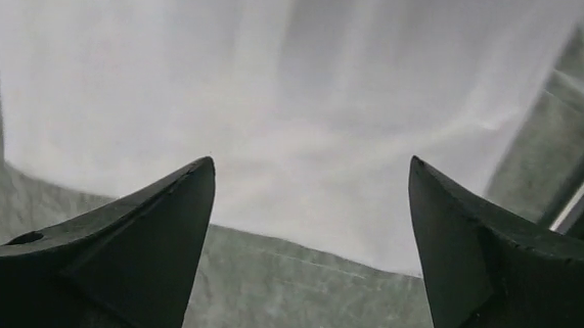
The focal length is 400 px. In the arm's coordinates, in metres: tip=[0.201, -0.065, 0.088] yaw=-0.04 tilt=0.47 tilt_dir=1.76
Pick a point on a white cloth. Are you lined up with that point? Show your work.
White cloth: pixel (310, 32)
Going straight down, the gripper lands at: (333, 93)
Error right in the picture ≈ -0.011 m
Error up in the picture ≈ 0.034 m
Picture right, in the arm's axes = (cos(yaw), sin(yaw)) = (cos(-0.04), sin(-0.04)) = (0.999, -0.040)
Picture up, in the arm's axes = (-sin(yaw), cos(yaw)) = (0.040, 0.999)
Move = error right × picture right + error up × picture up = -0.011 × (0.999, -0.040) + 0.034 × (0.040, 0.999) = (-0.010, 0.034) m
New position = tip + move = (0.201, -0.065) + (-0.010, 0.034) = (0.191, -0.031) m
Distance to move = √((-0.010)² + 0.034²) = 0.035 m
Lined up (within 0.02 m)? 0.035 ≥ 0.02, so no
